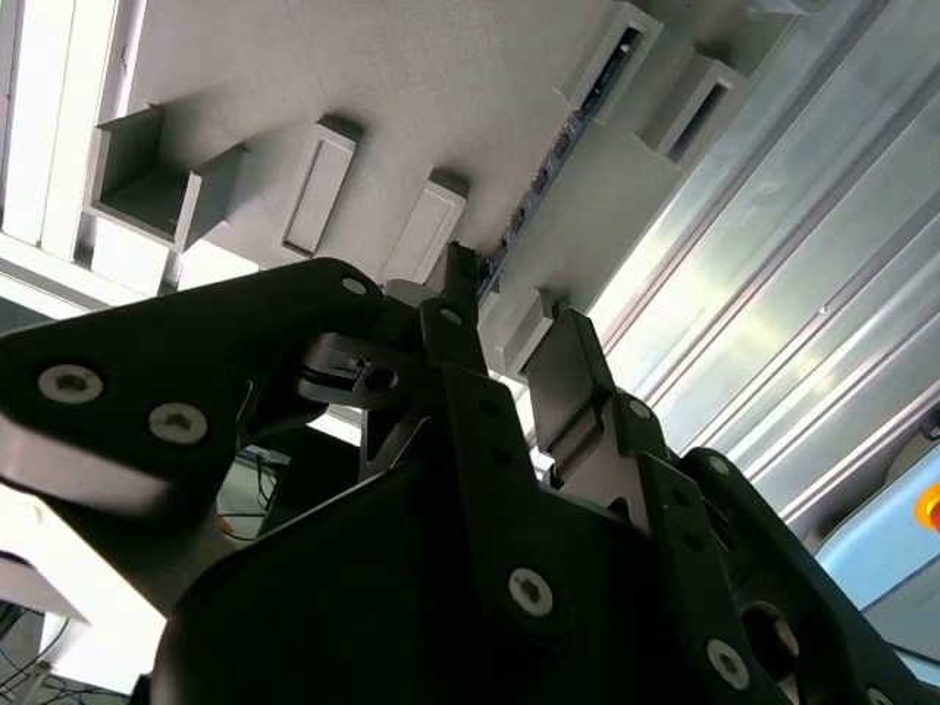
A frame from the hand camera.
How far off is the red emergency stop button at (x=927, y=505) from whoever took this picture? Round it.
11in
